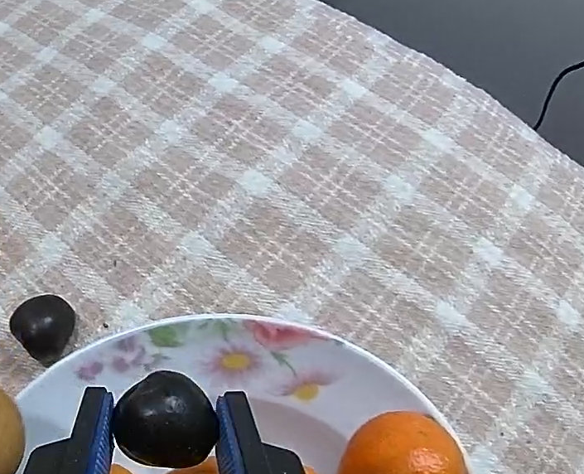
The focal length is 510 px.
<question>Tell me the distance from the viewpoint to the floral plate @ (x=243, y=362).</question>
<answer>16.2 cm, roughly.</answer>
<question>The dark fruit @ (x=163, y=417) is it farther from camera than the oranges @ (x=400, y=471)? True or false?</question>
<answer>false</answer>
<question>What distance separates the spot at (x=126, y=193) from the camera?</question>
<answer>Roughly 21.4 cm.</answer>
